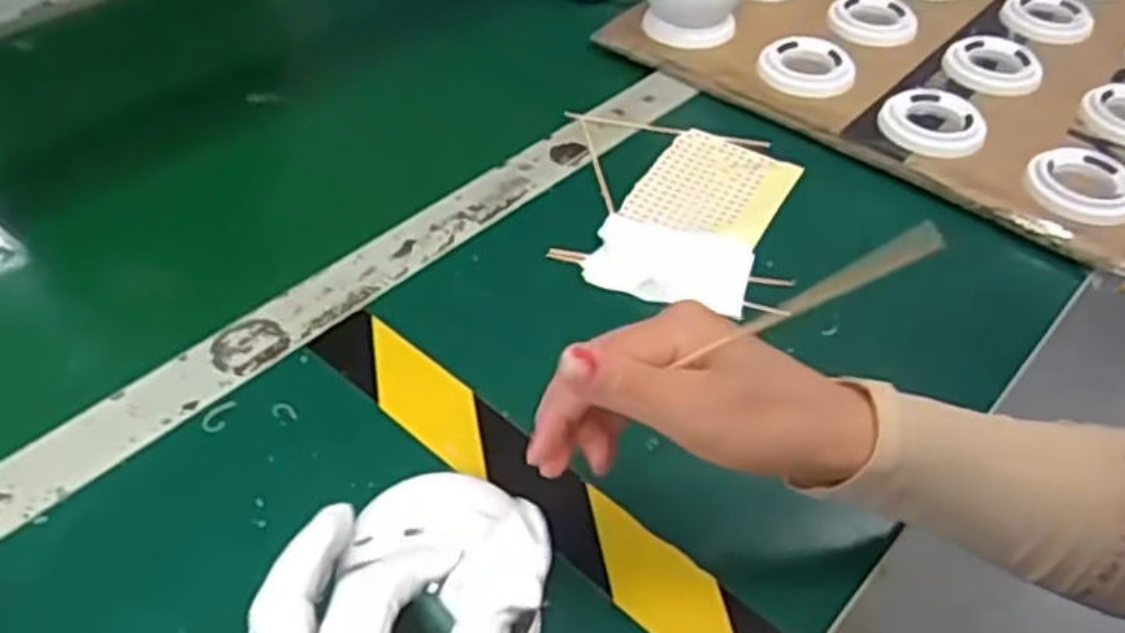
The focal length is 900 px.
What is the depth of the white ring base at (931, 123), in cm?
62.6
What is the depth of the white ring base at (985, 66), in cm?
68.5
